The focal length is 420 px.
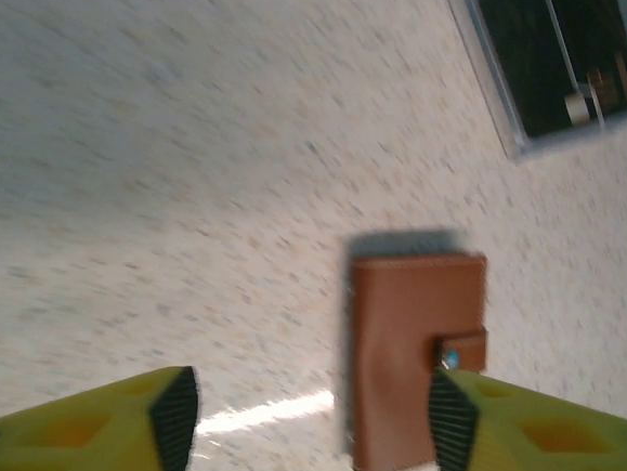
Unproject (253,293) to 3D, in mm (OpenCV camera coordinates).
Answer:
(-27, 26, 189)

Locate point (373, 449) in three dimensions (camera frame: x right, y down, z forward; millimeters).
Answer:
(29, 103, 202)

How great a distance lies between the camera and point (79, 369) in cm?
16.3

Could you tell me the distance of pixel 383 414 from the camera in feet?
0.662

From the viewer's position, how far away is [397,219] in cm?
21.8

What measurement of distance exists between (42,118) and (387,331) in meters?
0.169

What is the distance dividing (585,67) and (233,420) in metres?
0.236

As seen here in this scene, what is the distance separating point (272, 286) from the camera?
0.632ft

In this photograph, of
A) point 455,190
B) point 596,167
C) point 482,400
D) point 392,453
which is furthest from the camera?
point 596,167

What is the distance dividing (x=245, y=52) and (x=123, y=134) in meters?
0.063

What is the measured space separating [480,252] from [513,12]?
0.414 feet

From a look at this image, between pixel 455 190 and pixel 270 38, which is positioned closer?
pixel 270 38

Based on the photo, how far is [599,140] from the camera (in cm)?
27.8

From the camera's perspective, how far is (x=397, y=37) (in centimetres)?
21.2

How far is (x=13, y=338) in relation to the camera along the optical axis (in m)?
0.153

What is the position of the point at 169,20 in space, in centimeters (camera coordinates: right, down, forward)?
(-5.8, -8.7, 16.9)

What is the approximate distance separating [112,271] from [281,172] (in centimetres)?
8.2

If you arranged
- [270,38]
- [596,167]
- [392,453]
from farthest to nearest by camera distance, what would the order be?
1. [596,167]
2. [392,453]
3. [270,38]

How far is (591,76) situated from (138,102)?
20.9 cm

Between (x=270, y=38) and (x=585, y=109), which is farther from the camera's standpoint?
(x=585, y=109)

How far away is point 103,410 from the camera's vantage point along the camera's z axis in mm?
69

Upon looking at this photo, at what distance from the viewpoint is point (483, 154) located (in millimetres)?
239

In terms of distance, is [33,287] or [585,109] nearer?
[33,287]
